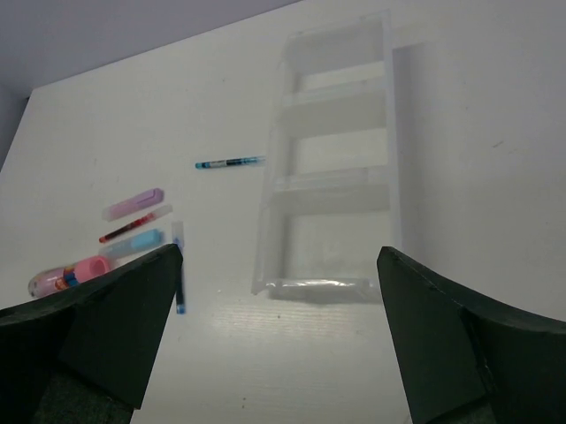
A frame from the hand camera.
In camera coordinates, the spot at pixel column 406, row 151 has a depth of 17.7 in.
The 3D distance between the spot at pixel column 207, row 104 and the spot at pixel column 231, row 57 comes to 4.2 in.
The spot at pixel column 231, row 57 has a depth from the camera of 25.3 in.
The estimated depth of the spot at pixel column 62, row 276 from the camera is 20.8 in.
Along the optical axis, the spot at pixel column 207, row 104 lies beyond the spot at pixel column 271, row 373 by 8.3 in.
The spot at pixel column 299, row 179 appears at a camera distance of 15.6 in.
